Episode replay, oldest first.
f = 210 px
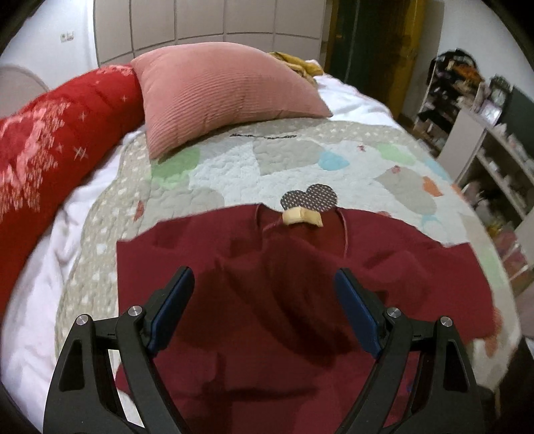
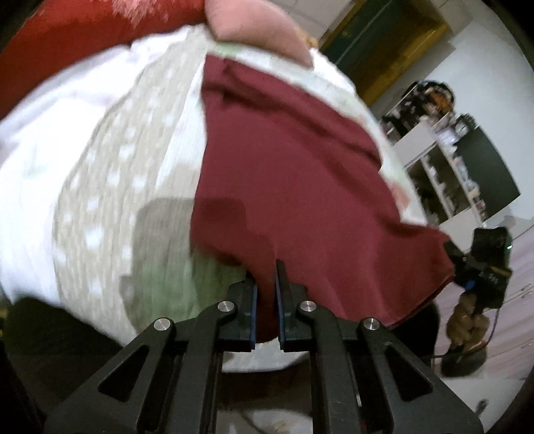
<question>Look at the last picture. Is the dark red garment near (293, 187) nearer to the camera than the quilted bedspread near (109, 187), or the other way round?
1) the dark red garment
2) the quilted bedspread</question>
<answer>2</answer>
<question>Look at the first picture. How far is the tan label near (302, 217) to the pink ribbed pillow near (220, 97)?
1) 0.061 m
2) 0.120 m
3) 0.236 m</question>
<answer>3</answer>
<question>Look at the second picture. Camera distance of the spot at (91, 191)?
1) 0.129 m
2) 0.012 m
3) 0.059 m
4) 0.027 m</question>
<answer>1</answer>
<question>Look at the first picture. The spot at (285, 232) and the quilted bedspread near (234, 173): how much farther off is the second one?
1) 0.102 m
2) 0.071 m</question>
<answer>2</answer>
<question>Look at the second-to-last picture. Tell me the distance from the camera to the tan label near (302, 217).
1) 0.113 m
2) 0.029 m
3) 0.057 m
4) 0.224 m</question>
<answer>4</answer>
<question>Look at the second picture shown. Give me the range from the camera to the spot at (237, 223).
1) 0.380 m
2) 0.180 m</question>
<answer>2</answer>
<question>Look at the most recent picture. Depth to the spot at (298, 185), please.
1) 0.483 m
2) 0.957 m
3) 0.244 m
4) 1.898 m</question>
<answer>3</answer>
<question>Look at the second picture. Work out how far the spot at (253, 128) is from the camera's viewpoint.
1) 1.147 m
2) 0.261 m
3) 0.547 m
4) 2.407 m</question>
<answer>2</answer>
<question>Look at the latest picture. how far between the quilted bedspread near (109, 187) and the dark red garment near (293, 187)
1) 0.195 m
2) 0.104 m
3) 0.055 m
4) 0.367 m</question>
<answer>1</answer>
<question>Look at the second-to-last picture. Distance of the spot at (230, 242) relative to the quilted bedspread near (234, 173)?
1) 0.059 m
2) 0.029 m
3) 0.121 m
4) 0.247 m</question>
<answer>3</answer>
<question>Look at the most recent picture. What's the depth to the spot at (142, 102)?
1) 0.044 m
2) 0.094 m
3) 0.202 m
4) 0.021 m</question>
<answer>3</answer>
